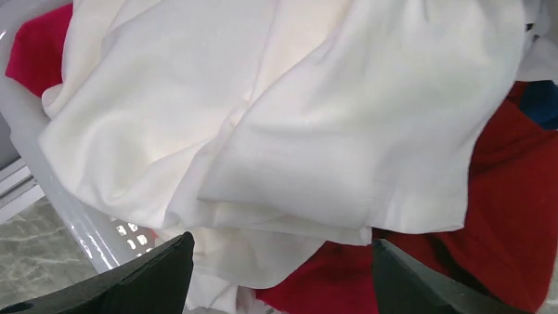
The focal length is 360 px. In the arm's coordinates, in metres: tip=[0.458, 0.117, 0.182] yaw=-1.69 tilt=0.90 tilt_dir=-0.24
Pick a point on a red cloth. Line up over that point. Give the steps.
Red cloth: at (35, 55)
Where the gripper would land: (275, 238)
Offset right in the image ≈ -0.133 m
Offset up in the image ≈ 0.099 m
Image right, in the arm's axes = (cos(yaw), sin(yaw)) = (cos(-1.69), sin(-1.69)) = (-0.119, -0.993)
Image up, in the arm's axes = (-sin(yaw), cos(yaw)) = (0.993, -0.119)
Move = offset right × image right + offset up × image up = -0.133 × (-0.119, -0.993) + 0.099 × (0.993, -0.119) = (0.114, 0.120) m
Target = tip + move = (0.458, 0.117) + (0.114, 0.120) = (0.572, 0.237) m
Distance to move = √(0.114² + 0.120²) = 0.166 m
Lined up already (within 0.02 m)? 0.166 ≥ 0.02, so no
